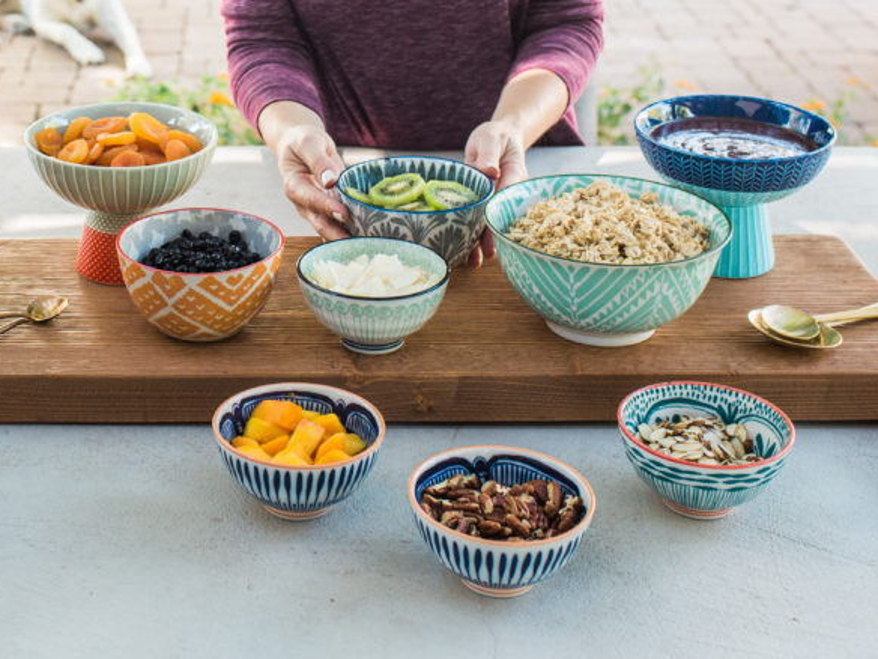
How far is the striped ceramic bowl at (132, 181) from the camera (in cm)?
150.4
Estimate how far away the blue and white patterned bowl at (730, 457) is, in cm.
117.7
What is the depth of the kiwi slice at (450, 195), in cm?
154.8
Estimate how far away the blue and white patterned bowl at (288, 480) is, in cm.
113.9
